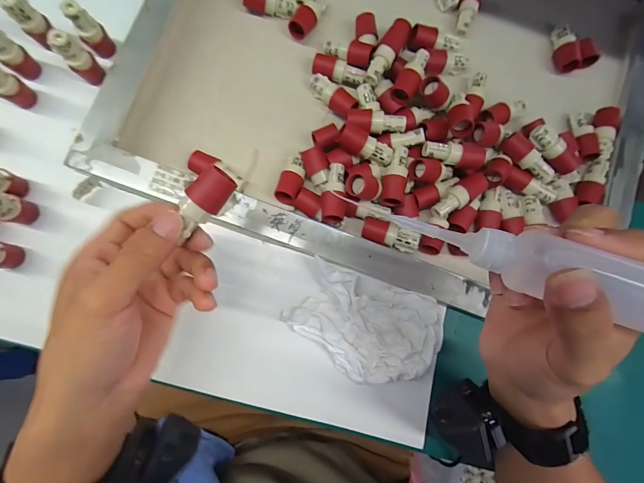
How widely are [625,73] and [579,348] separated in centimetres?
38.5

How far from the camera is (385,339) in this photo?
0.30 metres

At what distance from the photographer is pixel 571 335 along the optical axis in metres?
0.14

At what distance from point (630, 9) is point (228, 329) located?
562 millimetres

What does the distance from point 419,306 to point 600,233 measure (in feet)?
0.54

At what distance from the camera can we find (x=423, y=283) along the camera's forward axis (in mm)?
299

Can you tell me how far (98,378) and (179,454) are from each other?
9.7 cm

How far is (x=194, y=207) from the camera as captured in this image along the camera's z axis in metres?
0.19

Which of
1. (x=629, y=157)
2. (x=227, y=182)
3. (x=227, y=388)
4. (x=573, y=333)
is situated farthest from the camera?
(x=629, y=157)

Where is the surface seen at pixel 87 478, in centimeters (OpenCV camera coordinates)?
(-13.7, 13.9, 18.8)

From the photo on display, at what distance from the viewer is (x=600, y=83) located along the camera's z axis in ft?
1.17

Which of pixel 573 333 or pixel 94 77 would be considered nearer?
pixel 573 333

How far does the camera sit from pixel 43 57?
12.07 inches

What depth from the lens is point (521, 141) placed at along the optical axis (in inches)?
12.08

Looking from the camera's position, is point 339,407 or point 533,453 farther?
point 339,407

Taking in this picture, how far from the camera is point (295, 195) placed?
0.949 feet

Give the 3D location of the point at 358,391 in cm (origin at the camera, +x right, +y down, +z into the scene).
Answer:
(3.5, 14.3, 30.5)

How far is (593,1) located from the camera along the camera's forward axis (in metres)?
0.37

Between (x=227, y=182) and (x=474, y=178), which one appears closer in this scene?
(x=227, y=182)

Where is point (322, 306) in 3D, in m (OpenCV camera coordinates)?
(0.000, 0.062, 0.307)

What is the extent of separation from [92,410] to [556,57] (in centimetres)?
51.0

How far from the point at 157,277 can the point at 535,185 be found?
346 mm

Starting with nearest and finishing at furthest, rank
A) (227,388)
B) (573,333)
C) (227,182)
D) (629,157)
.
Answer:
(573,333)
(227,182)
(227,388)
(629,157)
